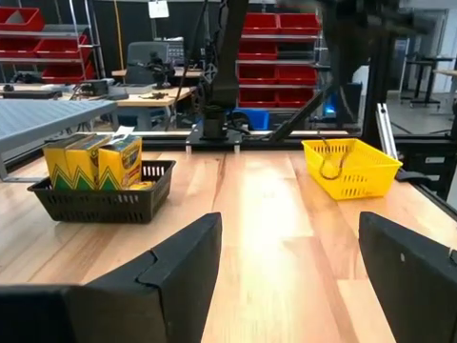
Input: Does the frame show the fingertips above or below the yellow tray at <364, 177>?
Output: below
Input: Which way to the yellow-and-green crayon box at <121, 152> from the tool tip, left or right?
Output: left
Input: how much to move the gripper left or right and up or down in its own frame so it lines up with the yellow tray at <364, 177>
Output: 137 millimeters to the right / 106 millimeters down
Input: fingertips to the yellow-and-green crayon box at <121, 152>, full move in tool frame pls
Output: 186 millimeters to the left / 48 millimeters down / 265 millimeters forward
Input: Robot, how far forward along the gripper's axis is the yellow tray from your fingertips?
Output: approximately 334 millimeters
